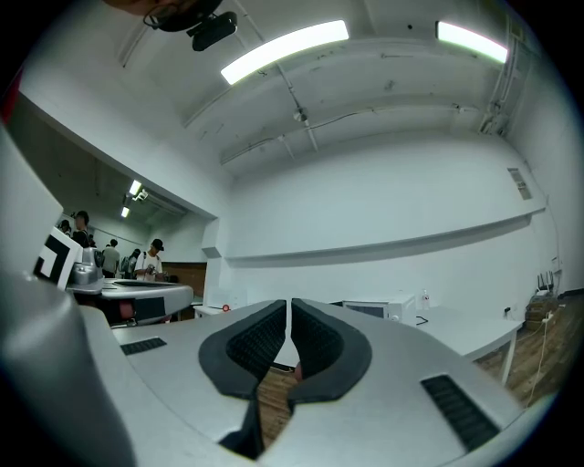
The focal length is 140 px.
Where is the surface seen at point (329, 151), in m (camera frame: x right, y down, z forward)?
(0.599, -1.203, 1.883)

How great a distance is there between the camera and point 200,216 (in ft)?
9.349

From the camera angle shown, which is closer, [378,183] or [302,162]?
[378,183]

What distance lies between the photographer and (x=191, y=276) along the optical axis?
2550mm

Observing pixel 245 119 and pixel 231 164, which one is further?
pixel 231 164

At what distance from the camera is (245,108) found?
5.011 feet

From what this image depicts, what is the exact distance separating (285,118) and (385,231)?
2.007 metres

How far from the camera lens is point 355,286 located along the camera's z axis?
52.09 inches

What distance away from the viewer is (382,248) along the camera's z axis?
1.326m

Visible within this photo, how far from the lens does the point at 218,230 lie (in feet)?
6.688

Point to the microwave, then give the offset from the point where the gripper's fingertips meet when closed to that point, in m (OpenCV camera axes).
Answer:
(384,309), offset (0.528, 0.380, 0.511)

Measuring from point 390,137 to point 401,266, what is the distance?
181.3 cm

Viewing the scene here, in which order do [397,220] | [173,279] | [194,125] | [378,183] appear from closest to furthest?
1. [397,220]
2. [378,183]
3. [194,125]
4. [173,279]

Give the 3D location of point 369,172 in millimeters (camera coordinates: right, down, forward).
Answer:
(987, -733, 1521)

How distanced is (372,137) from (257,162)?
6.359ft

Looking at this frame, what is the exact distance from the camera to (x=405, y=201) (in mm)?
1237

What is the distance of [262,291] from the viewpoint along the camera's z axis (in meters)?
1.749

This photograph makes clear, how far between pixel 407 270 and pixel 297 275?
123.0cm
